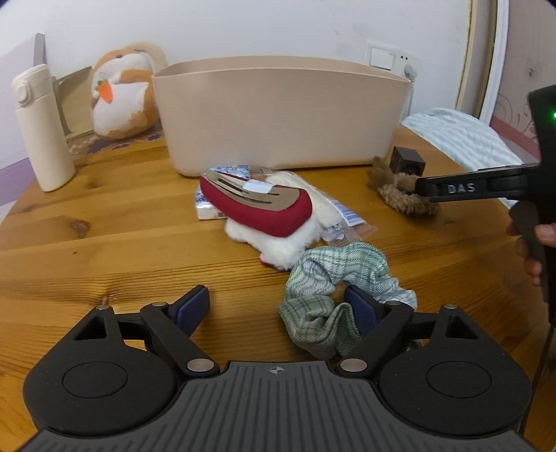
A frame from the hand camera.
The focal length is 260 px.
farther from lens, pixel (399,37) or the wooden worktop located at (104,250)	Pixel (399,37).
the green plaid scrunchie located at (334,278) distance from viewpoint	13.1 cm.
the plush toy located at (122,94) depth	31.7 cm.
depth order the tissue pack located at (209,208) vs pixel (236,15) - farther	Pixel (236,15).
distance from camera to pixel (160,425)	3.7 cm.
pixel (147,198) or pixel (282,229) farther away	Pixel (147,198).
